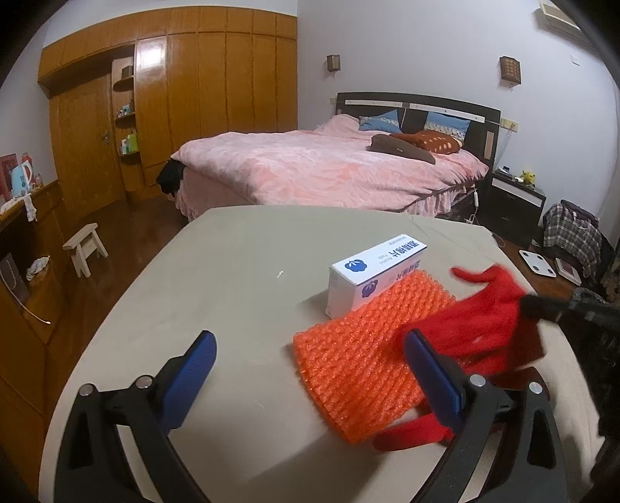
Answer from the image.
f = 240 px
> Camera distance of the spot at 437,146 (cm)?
Around 132.3 centimeters.
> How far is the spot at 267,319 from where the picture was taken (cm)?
Around 21.3 centimeters.
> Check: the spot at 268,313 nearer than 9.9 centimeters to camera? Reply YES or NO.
NO.
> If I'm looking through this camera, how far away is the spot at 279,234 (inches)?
Around 13.6 inches.
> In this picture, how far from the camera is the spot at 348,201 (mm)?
Around 591 millimeters.
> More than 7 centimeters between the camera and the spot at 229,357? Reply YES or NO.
YES.
